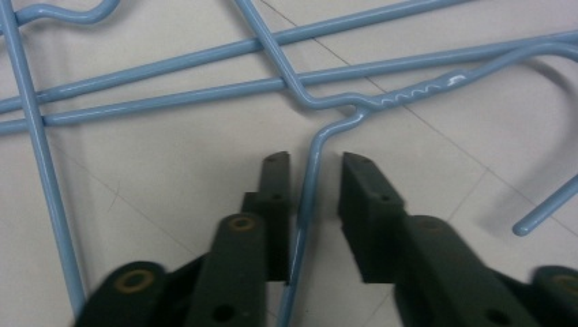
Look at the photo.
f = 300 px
The estimated depth of the point at (132, 63) from the camera is 11.2 centimetres.
The range from the camera to the point at (573, 106) is 10.8 centimetres.
In this image, the depth of the point at (500, 136) is roughly 10.9 centimetres.
Seen from the camera, the point at (393, 240) lies at a depth of 7.1 centimetres.
